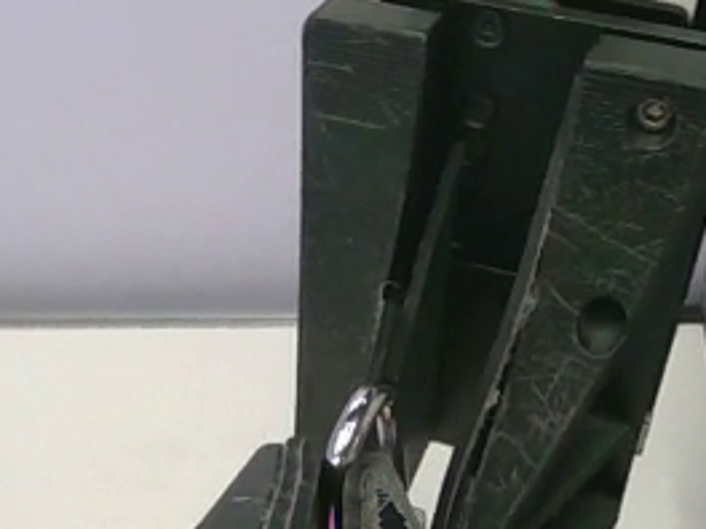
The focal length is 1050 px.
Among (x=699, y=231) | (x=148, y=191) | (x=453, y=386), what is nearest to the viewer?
(x=699, y=231)

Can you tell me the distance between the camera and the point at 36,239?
3.018ft

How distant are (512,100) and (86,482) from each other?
0.621 meters

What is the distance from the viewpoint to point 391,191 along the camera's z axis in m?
0.181

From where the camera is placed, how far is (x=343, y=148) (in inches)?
7.22

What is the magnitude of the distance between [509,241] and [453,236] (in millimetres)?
11

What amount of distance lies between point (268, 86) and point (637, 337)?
2.139ft

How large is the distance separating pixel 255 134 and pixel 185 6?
110 mm

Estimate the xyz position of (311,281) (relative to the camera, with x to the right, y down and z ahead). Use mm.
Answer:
(-7, 3, 189)

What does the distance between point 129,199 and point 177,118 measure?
93 millimetres

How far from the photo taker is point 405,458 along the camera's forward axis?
194 mm

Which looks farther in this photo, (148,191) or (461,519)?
(148,191)

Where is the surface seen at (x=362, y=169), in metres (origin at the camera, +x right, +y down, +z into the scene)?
(0.002, -0.016, 0.182)

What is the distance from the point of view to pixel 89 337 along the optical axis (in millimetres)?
875

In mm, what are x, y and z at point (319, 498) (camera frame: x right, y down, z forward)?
(-4, 28, 122)

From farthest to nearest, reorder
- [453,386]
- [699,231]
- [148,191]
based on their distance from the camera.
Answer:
[148,191] → [453,386] → [699,231]

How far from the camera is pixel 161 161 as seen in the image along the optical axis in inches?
33.61

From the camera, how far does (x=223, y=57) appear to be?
790 mm

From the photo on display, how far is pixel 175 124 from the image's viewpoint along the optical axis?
0.831 metres

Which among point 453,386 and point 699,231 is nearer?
point 699,231

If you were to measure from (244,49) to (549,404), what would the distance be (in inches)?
25.50

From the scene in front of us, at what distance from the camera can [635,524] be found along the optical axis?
0.641 meters

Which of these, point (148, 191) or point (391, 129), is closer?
point (391, 129)
